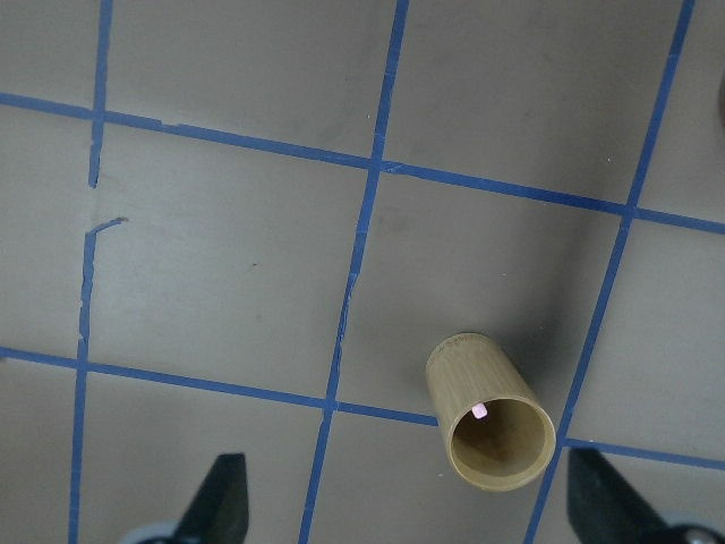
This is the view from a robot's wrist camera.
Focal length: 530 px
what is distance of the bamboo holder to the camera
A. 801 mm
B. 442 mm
B

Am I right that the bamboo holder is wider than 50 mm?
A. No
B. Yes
B

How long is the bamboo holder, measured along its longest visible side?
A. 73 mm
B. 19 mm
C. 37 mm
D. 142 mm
D

